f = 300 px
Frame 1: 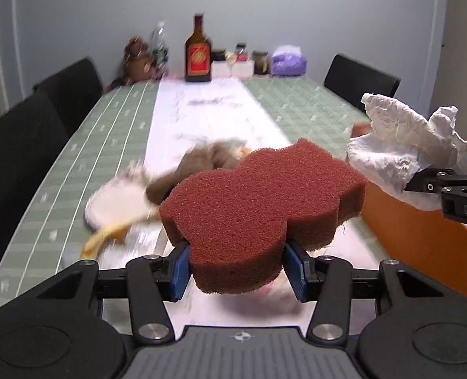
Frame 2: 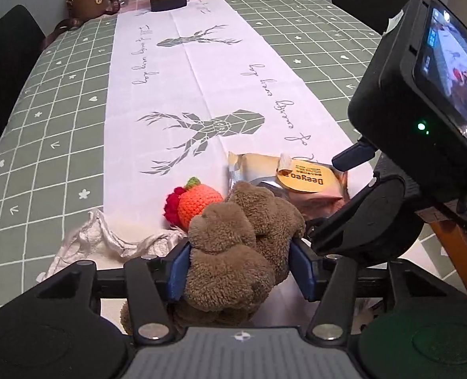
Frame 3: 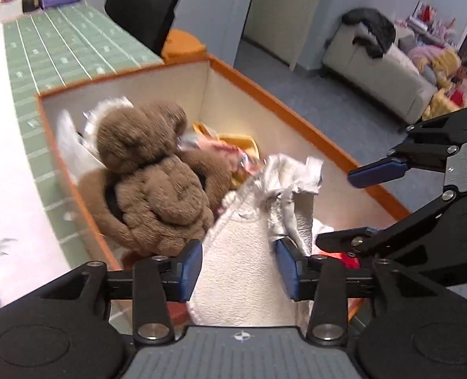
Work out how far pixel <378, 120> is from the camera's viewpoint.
218.7 centimetres
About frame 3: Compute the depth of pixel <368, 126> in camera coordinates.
205.6 centimetres
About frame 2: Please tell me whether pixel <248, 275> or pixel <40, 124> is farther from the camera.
Pixel <40, 124>
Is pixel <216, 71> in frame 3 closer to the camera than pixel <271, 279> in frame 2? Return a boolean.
False
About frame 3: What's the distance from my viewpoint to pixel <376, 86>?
213.0 centimetres
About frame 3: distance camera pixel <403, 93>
199.0 centimetres
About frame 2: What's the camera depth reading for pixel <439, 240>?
25.5 centimetres
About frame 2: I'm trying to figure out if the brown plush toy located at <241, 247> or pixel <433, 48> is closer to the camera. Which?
Pixel <433, 48>
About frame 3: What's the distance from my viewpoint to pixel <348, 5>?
202.8 centimetres
